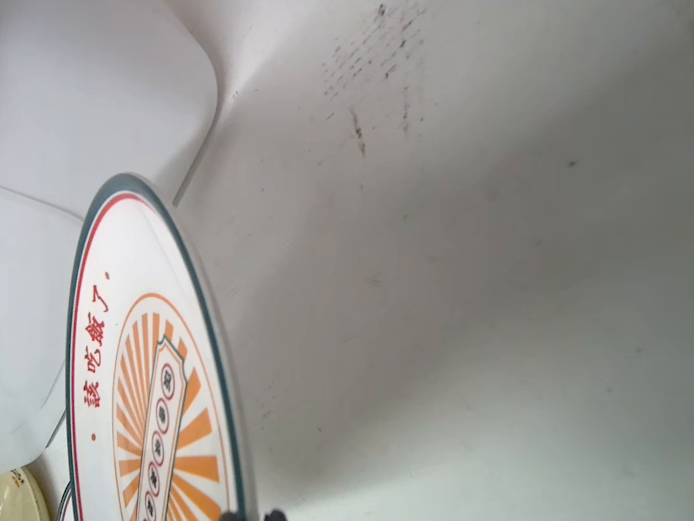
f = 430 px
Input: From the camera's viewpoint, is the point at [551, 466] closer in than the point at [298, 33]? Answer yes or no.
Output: Yes
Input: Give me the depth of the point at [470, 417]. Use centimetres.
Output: 15.9
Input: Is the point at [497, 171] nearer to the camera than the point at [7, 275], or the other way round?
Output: point at [497, 171]
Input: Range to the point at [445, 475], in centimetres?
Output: 16.3
